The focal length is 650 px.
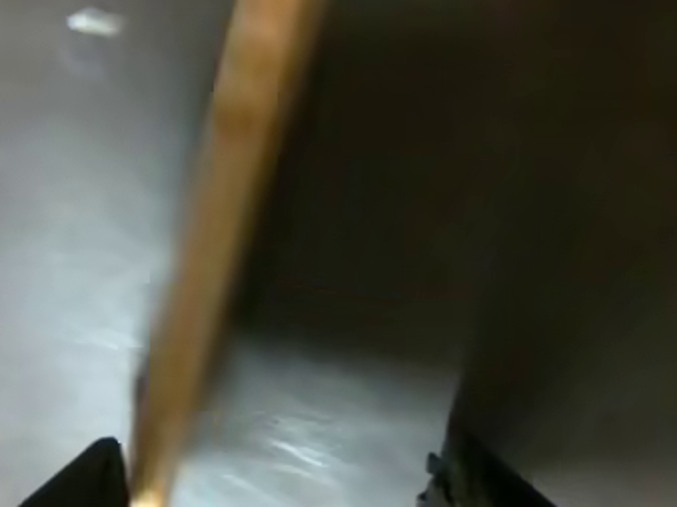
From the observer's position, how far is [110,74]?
0.08 m

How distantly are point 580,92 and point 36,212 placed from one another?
0.07 metres

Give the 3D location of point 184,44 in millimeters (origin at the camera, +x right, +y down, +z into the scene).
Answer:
(-20, -27, 82)

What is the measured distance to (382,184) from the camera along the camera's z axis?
0.284 feet

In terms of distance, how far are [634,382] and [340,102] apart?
5.6 cm

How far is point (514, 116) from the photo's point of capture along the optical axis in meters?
0.08

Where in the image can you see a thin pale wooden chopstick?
(236,138)

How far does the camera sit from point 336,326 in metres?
0.09

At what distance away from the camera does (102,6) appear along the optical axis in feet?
0.27

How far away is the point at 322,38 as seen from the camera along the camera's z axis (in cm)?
8.1

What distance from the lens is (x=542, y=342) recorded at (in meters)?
0.09

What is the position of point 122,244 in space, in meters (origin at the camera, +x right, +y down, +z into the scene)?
(-0.031, -0.001, 0.091)

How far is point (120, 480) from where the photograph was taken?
0.09m

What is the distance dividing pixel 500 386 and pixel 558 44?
46 millimetres

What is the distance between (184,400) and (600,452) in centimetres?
6.2

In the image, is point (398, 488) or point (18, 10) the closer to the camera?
point (18, 10)
